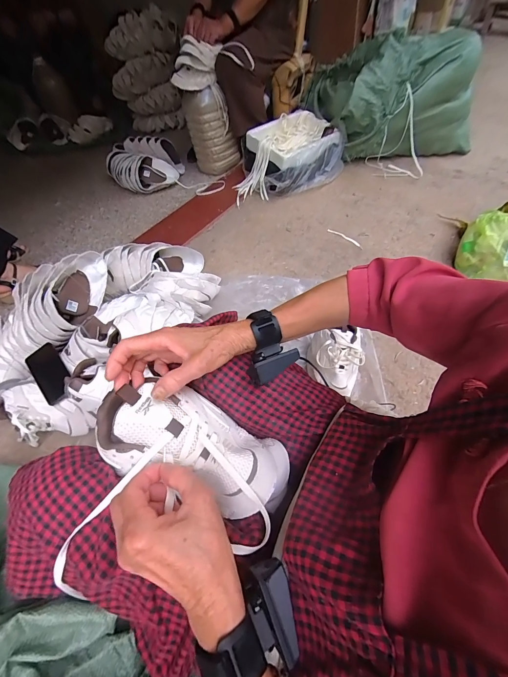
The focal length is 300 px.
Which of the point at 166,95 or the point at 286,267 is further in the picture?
the point at 166,95

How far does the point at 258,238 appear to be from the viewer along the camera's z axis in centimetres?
118.3

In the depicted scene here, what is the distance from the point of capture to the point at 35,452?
2.499 ft

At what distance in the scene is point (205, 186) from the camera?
139.3 centimetres

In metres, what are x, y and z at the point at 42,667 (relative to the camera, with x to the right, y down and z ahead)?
(-0.241, 0.376, 0.343)

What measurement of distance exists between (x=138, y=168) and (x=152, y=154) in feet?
0.38

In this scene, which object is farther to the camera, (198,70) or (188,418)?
(198,70)

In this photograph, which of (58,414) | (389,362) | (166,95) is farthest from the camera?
(166,95)

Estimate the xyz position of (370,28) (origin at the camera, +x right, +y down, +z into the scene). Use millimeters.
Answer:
(600, -1591, 1543)

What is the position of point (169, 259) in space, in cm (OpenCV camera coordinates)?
(-28.3, -26.5, 100.6)

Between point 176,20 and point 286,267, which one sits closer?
point 286,267

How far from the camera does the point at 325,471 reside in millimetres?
330

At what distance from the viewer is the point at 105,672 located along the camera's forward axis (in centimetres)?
35.8

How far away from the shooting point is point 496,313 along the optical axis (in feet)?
0.82

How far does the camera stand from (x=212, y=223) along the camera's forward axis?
1.19 metres

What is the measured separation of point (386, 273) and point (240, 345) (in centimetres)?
20.2

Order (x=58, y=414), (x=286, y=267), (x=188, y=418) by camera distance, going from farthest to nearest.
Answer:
(x=286, y=267) > (x=58, y=414) > (x=188, y=418)

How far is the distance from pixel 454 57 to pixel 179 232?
4.216 ft

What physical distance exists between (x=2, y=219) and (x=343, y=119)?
5.189ft

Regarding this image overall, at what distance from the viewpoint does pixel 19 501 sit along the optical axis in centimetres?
31.5

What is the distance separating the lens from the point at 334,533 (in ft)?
0.88

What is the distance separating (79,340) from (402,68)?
1.51m

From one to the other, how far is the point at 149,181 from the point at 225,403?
52.74 inches
